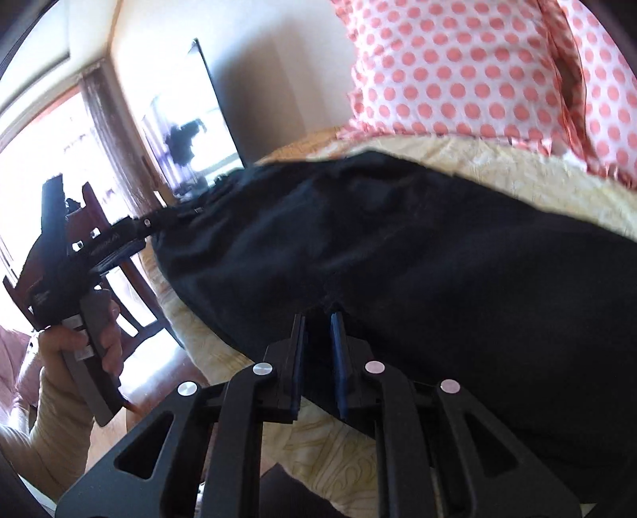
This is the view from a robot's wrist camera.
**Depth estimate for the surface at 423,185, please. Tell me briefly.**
The camera is separated from the surface at 423,185 by 21.1 cm.

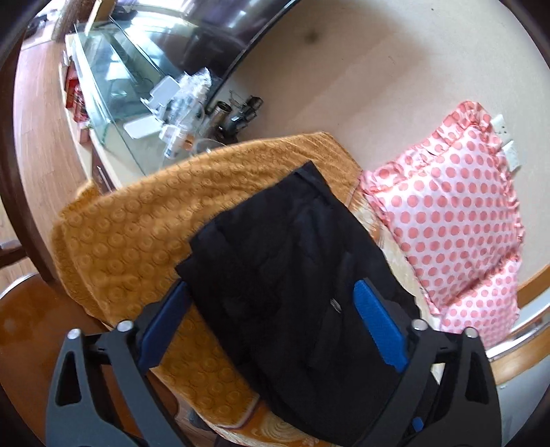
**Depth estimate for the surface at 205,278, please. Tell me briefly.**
The camera is separated from the surface at 205,278 by 11.0 cm.

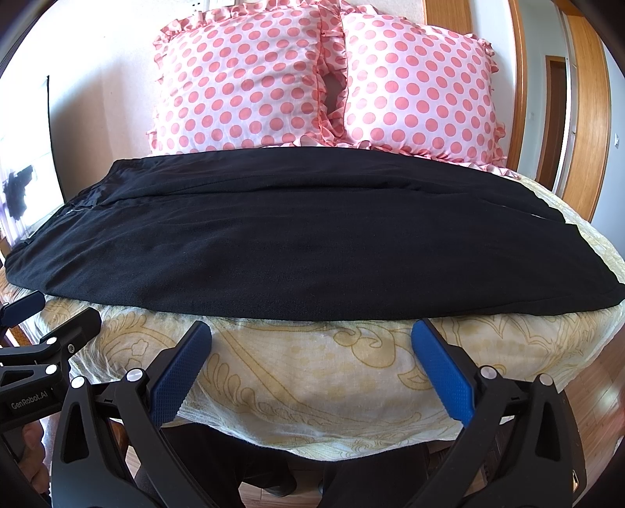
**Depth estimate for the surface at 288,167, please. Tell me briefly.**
The camera is separated from the surface at 288,167 by 34.4 cm.

